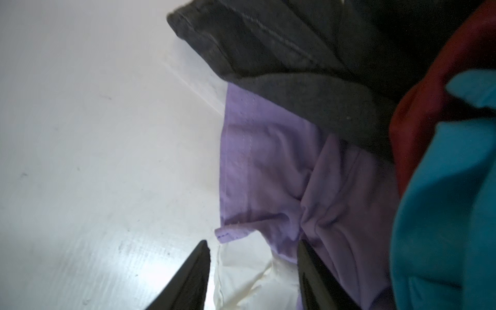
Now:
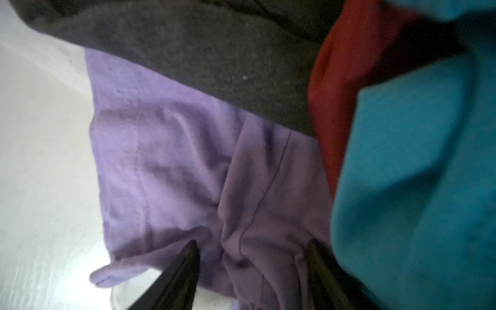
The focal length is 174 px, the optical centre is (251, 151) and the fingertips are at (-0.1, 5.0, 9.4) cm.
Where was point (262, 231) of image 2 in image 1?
[332, 221]
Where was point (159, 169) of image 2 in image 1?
[263, 167]
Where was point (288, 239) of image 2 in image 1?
[349, 230]
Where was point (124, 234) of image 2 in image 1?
[233, 209]
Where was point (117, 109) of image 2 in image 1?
[239, 124]
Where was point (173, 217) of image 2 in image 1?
[267, 202]
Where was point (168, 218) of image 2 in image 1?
[263, 202]
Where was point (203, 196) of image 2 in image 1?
[289, 190]
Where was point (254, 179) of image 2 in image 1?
[329, 183]
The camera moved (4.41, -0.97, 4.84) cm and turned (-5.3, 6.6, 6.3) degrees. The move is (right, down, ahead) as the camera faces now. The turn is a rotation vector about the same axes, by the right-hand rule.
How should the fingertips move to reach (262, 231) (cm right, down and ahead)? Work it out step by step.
In image 1: (332, 221)
Lens distortion: small
Without the rotation = (332, 221) rotated by (5.3, -6.6, -6.3) degrees = (313, 193)
Parallax in x = 313 - 262 = 51 px
Pixels from centre = 313 - 251 = 62 px
Depth = (focal length * move right - pixels from centre * move ahead) / parallax = (174 * 4.41 - 62 * 4.84) / 51 = (767.34 - 300.08) / 51 = 467.26 / 51 = 9.2 cm
Right of the camera: about 0.6 cm
Down from the camera: about 4.0 cm
Offset = (right, down, depth) - fingertips = (0.6, 4.0, 9.2) - (-0.1, 5.0, 9.4) = (0.7, -1.0, -0.2) cm
Between the fingers? maybe
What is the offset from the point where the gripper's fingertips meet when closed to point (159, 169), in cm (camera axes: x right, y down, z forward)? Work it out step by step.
In image 1: (263, 167)
Lens distortion: small
Without the rotation = (263, 167) rotated by (5.3, -6.6, -6.3) degrees = (244, 151)
Parallax in x = 244 - 159 = 85 px
Pixels from centre = 244 - 251 = -7 px
Depth = (focal length * move right - pixels from centre * move ahead) / parallax = (174 * 4.41 - (-7) * 4.84) / 85 = (767.34 - (-33.88)) / 85 = 801.22 / 85 = 9.4 cm
Right of the camera = (x - centre x) * depth / focal length = (159 - 251) * 9.4 / 174 = -5.0 cm
Down from the camera = (y - centre y) * depth / focal length = (169 - 151) * 9.4 / 174 = 1.0 cm
Offset = (right, down, depth) - fingertips = (-5.0, 1.0, 9.4) - (-0.1, 5.0, 9.4) = (-4.9, -4.0, 0.0) cm
Between the fingers? no
